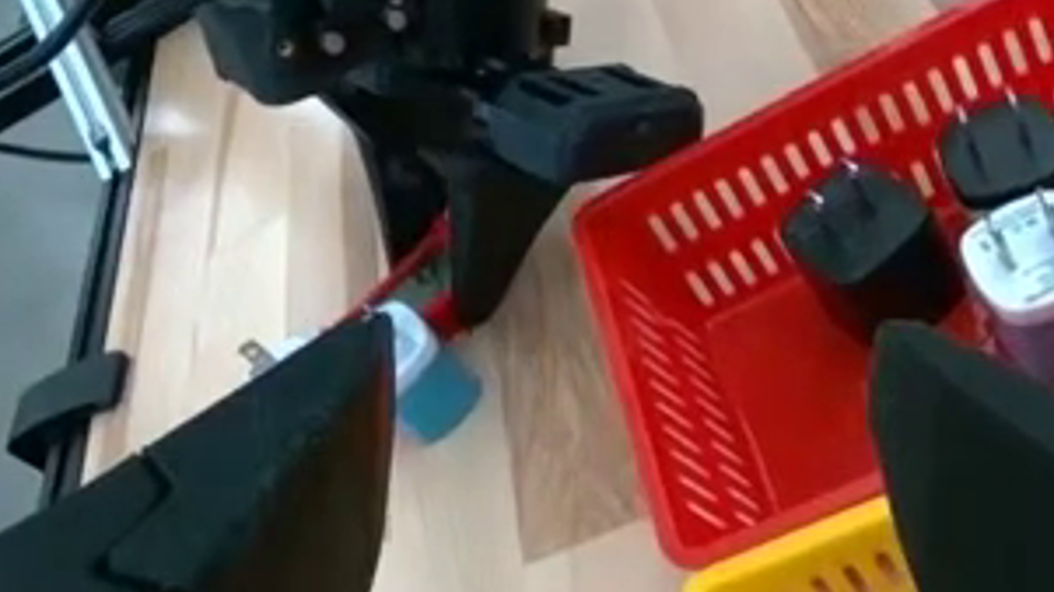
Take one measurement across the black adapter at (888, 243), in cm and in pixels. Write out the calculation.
Actual size ~ 3.4 cm
Edges: (821, 293), (934, 210)
Size in the image = sqrt((934 - 821)**2 + (293 - 210)**2) = 140 px
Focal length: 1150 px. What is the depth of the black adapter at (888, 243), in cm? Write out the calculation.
Distance = focal length * actual size / size in the image = 1150 * 3.4 / 140 = 27.9 cm
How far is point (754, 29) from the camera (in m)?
0.417
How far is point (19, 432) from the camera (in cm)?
47.3
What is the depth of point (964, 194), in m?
0.286
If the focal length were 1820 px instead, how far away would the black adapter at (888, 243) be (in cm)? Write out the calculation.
Distance = focal length * actual size / size in the image = 1820 * 3.4 / 140 = 44.2 cm
